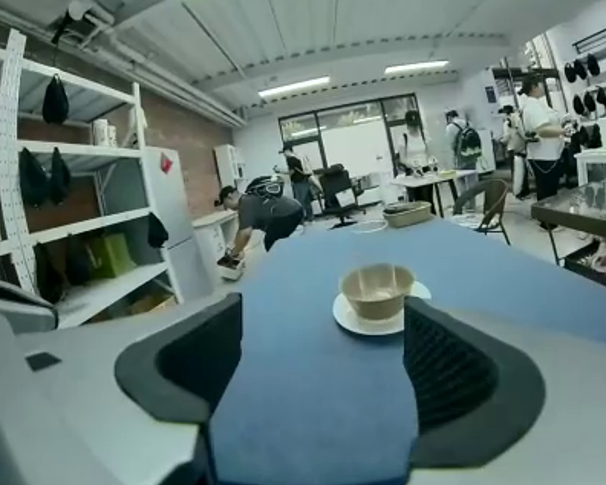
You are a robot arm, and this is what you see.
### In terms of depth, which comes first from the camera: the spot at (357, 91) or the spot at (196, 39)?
The spot at (196, 39).

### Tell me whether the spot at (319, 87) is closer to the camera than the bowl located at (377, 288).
No.

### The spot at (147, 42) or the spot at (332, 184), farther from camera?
The spot at (332, 184).

